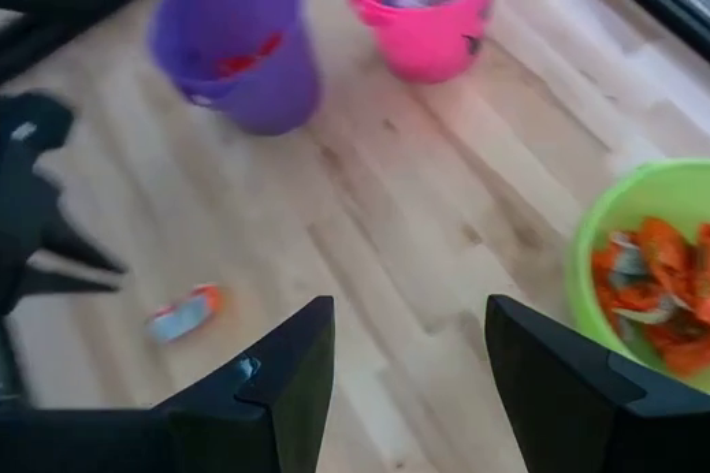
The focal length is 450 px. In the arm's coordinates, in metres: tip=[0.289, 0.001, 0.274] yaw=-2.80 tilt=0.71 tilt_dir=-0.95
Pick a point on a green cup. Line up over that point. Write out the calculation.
Green cup: at (692, 192)
Going straight down, the gripper lands at: (469, 368)
Offset right in the image ~ 0.158 m
Offset up in the image ~ 0.109 m
Image right, in the arm's axes = (cos(yaw), sin(yaw)) = (cos(-2.80), sin(-2.80)) = (-0.942, -0.335)
Image up, in the arm's axes = (-sin(yaw), cos(yaw)) = (0.335, -0.942)
Move = offset right * image right + offset up * image up = 0.158 * (-0.942, -0.335) + 0.109 * (0.335, -0.942) = (-0.112, -0.156) m
Goal = tip + move = (0.289, 0.001) + (-0.112, -0.156) = (0.177, -0.155) m
Length of the move = sqrt((-0.112)**2 + (-0.156)**2) = 0.192 m
Lined up already (within 0.02 m)? 0.192 >= 0.02, so no
